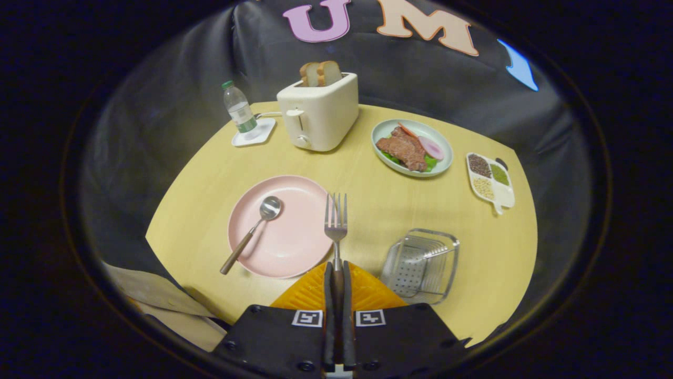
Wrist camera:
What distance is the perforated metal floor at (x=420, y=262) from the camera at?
Maybe 24.5 centimeters.
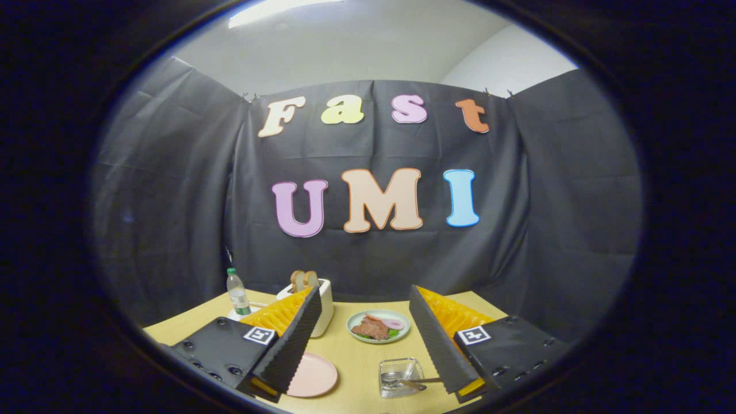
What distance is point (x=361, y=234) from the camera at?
Maybe 85.1 centimeters.
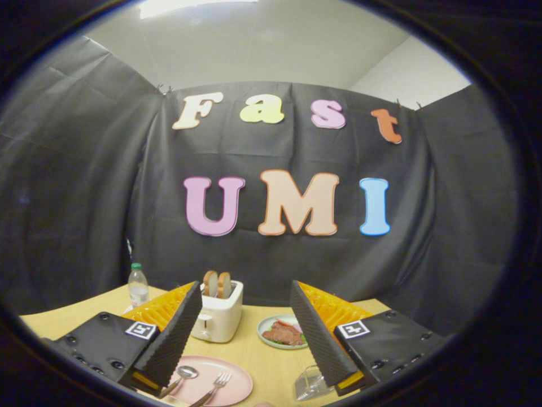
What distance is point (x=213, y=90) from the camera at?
Maybe 97.5 centimeters.
